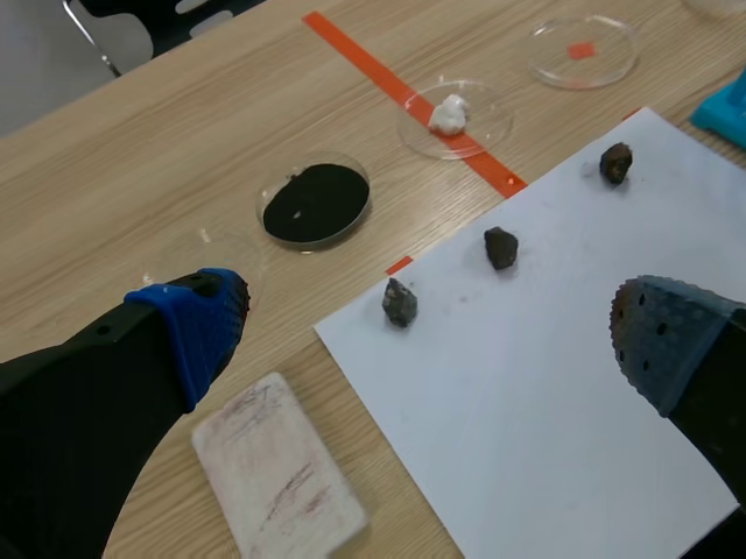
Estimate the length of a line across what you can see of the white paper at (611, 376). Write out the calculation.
Physical span ≈ 21.6 cm
Edges: (499, 205), (711, 527)
Apparent span = √((711 - 499)² + (527 - 205)²) = 386 px
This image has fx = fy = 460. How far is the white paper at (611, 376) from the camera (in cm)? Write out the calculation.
Distance from the camera = focal length · physical span / apparent span = 460 · 21.6 / 386 = 25.7 cm
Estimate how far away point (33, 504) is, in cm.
6.0
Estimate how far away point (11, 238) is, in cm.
38.7
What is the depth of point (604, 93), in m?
0.364
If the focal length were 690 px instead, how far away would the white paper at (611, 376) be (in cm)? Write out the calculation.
Distance from the camera = focal length · physical span / apparent span = 690 · 21.6 / 386 = 38.6 cm
